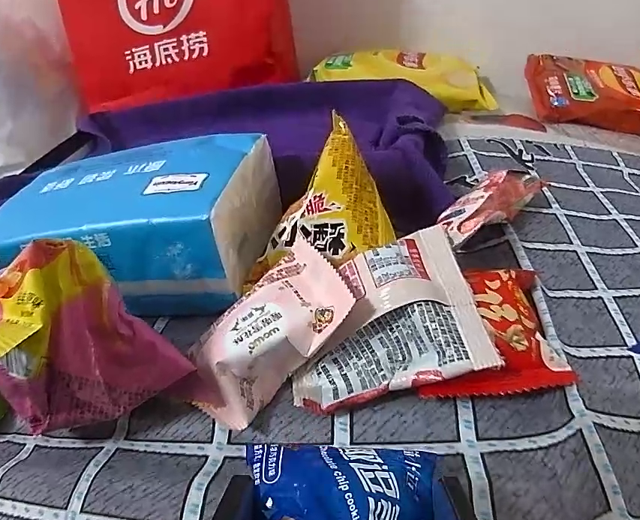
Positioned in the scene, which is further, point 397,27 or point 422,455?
point 397,27

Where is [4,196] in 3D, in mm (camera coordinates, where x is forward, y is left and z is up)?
(323, 262, 69)

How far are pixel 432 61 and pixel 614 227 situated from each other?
0.289 metres

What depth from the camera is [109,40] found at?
419mm

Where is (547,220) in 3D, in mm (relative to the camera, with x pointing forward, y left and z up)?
(241, -127, 27)

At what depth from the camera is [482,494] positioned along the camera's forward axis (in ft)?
0.379

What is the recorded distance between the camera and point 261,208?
0.222m

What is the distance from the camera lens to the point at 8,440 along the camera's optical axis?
0.153 m

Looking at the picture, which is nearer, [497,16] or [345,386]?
[345,386]

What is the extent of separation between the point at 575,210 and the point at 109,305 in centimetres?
25.2

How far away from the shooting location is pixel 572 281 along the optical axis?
0.196 m

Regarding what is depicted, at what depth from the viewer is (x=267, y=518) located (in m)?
0.093

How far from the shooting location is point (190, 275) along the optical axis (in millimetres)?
186

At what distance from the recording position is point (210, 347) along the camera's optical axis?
15.9 cm

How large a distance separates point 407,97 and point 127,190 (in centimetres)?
26.4

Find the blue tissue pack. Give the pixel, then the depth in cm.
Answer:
[127,220], 17.6 cm

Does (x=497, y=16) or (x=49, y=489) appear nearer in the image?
(x=49, y=489)

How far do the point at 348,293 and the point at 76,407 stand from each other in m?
0.101
